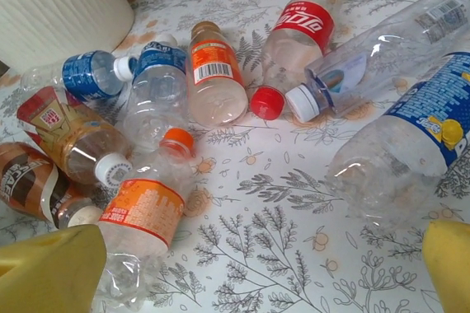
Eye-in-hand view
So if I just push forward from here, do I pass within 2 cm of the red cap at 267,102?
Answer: no
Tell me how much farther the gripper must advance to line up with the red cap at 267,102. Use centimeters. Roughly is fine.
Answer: about 20 cm
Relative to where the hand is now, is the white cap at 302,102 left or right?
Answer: right
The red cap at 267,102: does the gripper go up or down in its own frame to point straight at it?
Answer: down
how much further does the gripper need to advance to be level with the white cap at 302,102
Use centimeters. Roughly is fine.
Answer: about 19 cm
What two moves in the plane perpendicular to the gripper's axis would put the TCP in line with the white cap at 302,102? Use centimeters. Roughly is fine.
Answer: 4 cm to the right and 4 cm down
